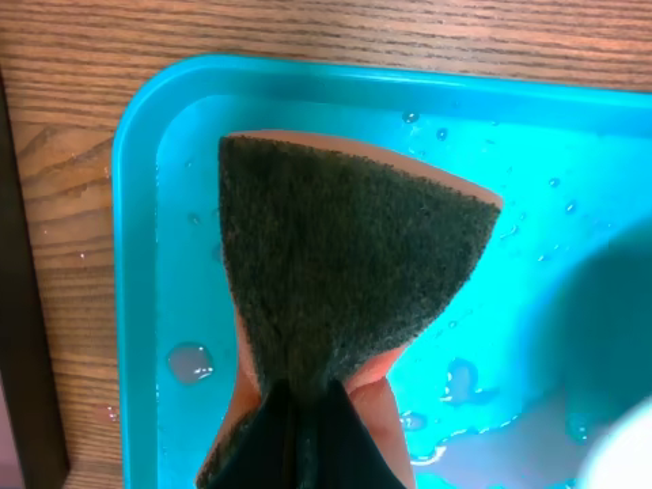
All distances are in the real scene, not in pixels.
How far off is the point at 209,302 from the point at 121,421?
82mm

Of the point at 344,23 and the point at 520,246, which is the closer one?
the point at 344,23

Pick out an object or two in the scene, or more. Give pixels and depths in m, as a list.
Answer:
- sponge (345, 245): 0.090 m

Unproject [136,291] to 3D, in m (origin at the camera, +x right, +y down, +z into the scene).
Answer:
(-0.092, 0.023, 0.209)

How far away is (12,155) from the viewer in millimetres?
198

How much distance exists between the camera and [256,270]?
0.300 feet

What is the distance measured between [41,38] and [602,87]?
0.24 metres

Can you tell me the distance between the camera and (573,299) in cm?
21.8

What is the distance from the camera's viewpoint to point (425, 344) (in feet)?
0.74

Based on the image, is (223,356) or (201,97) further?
(223,356)

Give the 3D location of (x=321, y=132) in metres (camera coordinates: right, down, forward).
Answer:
(-0.002, -0.050, 0.196)

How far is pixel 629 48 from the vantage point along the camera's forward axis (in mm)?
188

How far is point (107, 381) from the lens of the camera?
0.781 feet

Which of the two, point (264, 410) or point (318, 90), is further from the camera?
point (318, 90)

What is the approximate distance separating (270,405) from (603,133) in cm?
19.1

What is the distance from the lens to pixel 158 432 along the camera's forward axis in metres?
0.24

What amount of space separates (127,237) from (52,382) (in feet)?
0.35

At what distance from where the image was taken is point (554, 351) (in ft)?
0.74
